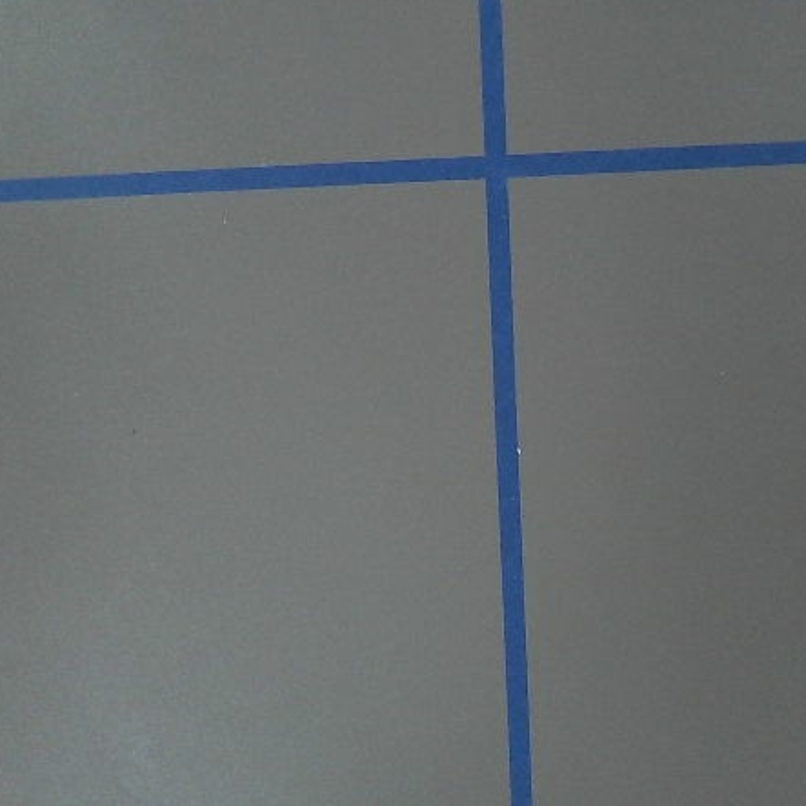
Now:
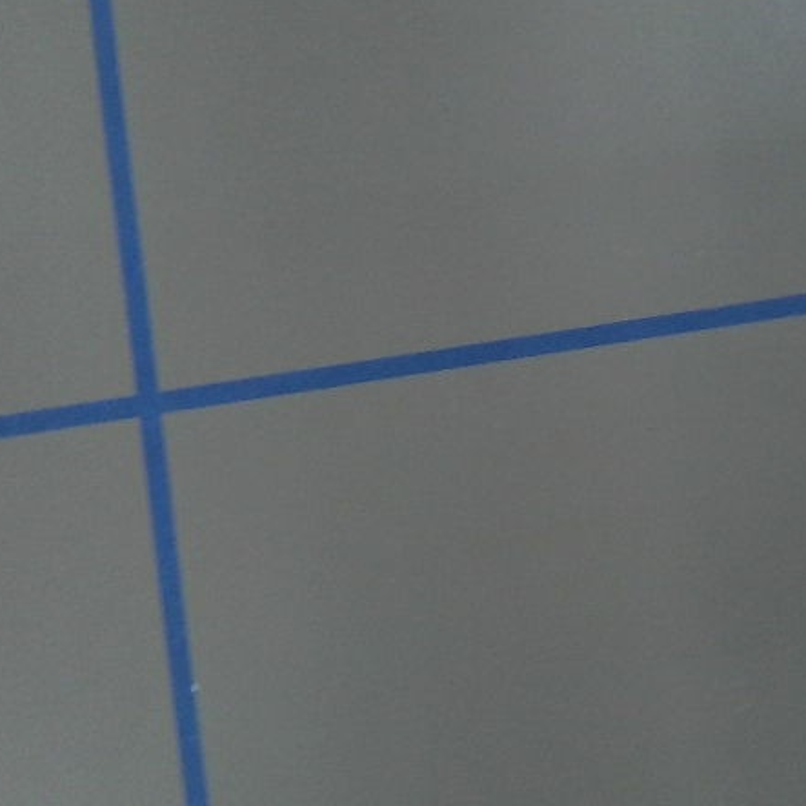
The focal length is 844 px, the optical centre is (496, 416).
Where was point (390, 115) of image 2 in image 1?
out of view
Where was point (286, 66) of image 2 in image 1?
out of view
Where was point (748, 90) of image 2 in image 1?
out of view
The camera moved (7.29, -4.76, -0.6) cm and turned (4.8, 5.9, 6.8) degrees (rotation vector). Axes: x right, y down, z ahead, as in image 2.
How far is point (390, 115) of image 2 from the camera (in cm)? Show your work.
In image 1: out of view, so can't triangulate
Depth ≈ 39.2 cm
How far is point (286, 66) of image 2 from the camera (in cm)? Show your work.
In image 1: out of view, so can't triangulate
Depth ≈ 38.9 cm
